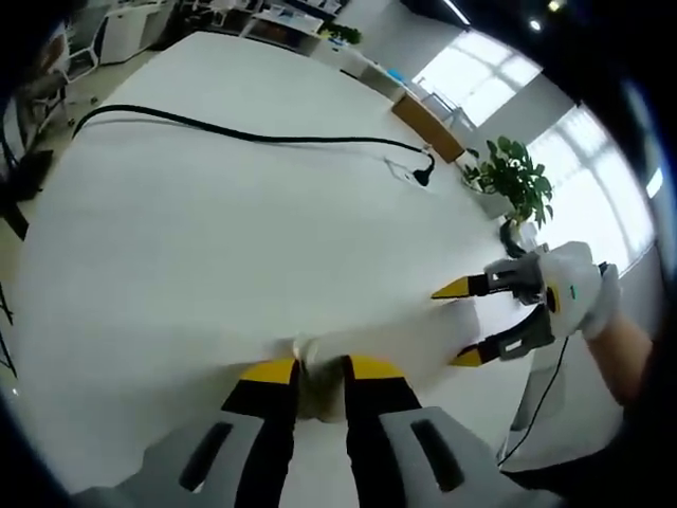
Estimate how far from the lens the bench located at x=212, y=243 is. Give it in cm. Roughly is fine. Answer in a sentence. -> The bench located at x=212, y=243 is at a depth of 14 centimeters.
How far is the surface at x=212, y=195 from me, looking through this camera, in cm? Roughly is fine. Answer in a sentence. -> Relative to the camera, the surface at x=212, y=195 sits at a depth of 15 centimeters.
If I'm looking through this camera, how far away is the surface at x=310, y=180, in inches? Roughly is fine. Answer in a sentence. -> The camera is separated from the surface at x=310, y=180 by 9 inches.
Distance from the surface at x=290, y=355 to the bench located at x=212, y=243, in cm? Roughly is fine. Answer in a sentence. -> Measured in 3D, the distance from the bench located at x=212, y=243 to the surface at x=290, y=355 is 9 centimeters.
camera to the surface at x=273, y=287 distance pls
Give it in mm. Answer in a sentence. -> Seen from the camera, the surface at x=273, y=287 lies at a depth of 148 millimeters.
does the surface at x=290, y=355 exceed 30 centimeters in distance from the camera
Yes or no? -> no
